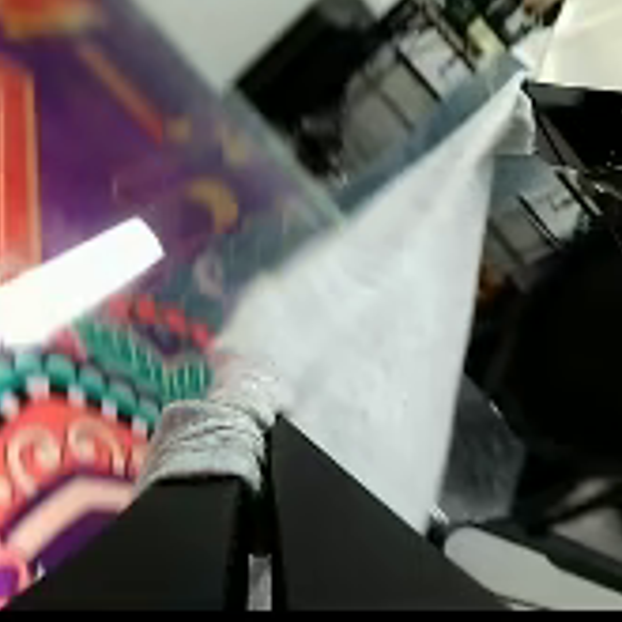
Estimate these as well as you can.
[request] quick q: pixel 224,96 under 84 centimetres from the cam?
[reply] Nope.
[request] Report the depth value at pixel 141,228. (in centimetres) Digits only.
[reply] 96.3
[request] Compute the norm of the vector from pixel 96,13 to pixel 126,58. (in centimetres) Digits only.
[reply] 7.2
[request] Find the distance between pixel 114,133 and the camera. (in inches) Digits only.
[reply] 40.7
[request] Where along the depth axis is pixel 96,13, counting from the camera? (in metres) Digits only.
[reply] 1.154
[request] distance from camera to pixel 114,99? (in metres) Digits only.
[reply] 1.074
